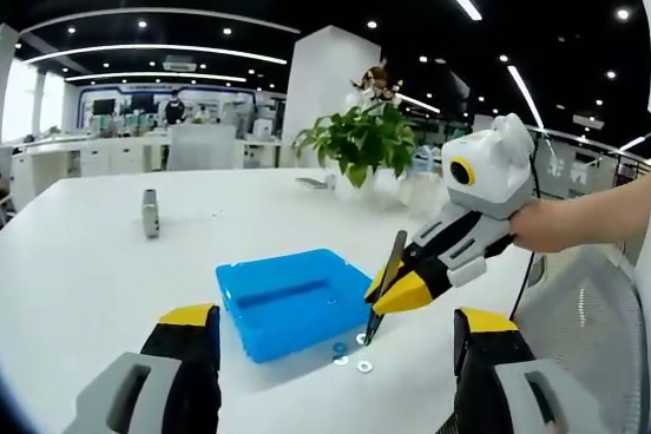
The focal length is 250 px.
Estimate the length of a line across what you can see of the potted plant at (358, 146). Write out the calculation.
Actual size ≈ 31.8 cm
Opposite edges: (318, 159), (411, 131)
Size in pixels = √((411 - 318)² + (159 - 131)²) = 97 px
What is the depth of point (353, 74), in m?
2.848
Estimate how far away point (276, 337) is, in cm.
19.5
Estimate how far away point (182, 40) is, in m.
3.066
